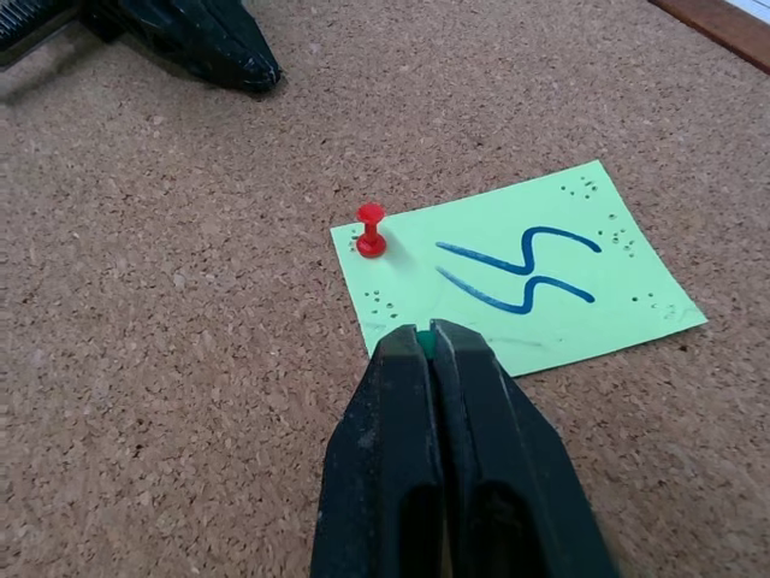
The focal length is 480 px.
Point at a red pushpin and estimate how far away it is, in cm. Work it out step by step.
Position in the image: (369, 228)
Edge pixels: (371, 202), (371, 258)
Size in the image = 258 − 202 = 56 px
Real size ≈ 1.5 cm
Distance from the camera = focal length × real size ÷ size in the image = 480 × 1.5 ÷ 56 = 12.9 cm
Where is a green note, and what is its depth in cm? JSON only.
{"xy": [513, 278], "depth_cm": 11.9}
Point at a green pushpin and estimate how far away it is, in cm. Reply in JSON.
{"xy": [424, 342], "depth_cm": 9.2}
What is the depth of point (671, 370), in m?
0.105
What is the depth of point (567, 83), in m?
0.154
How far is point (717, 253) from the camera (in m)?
0.119
